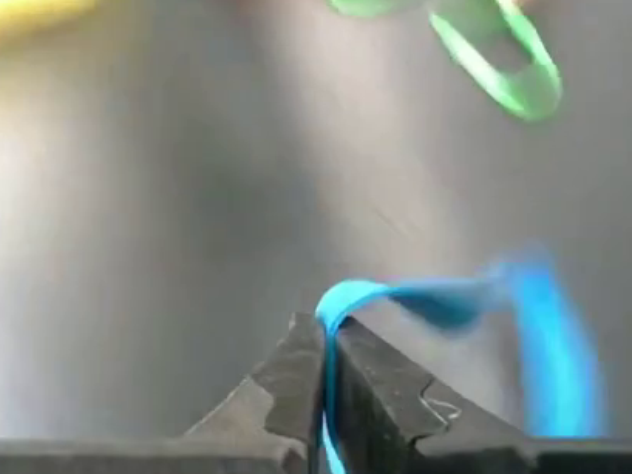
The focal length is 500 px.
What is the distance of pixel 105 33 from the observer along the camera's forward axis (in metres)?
0.316

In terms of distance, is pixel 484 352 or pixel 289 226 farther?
pixel 289 226

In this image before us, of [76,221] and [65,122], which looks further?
[65,122]

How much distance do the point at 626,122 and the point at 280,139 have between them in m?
0.167

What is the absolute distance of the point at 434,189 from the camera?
248mm

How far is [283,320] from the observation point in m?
0.234

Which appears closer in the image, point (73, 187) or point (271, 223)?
point (271, 223)

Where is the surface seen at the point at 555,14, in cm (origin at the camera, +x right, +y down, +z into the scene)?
(12.6, -11.7, 27.4)

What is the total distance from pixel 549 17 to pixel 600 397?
19.3 centimetres

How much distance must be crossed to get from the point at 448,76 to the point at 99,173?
199 mm

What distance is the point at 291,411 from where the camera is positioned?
0.064 metres

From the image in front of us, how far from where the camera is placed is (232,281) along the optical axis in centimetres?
24.3

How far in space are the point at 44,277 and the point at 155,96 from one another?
0.398 feet

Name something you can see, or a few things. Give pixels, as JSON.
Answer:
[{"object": "blue rubber band", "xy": [560, 362]}]

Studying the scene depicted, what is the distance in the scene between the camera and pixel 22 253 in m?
0.265

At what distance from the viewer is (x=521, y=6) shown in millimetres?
279

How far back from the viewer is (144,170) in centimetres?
27.4

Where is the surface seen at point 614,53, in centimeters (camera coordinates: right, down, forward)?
(14.9, -9.2, 26.2)
